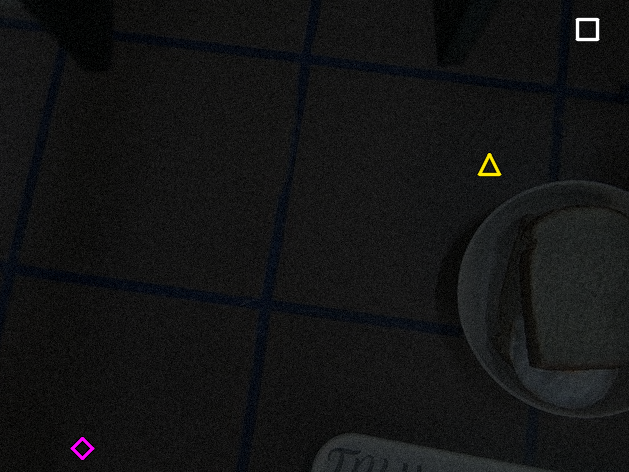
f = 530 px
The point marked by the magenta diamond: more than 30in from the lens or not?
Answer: no
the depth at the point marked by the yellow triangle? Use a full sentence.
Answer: As far as I can tell, the point marked by the yellow triangle is 19.6in from the camera.
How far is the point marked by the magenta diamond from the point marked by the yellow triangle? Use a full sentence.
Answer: From the point marked by the magenta diamond to the point marked by the yellow triangle it is 17.6in.
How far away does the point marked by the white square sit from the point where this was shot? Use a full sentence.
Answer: The range from the camera to the point marked by the white square is 20.4in.
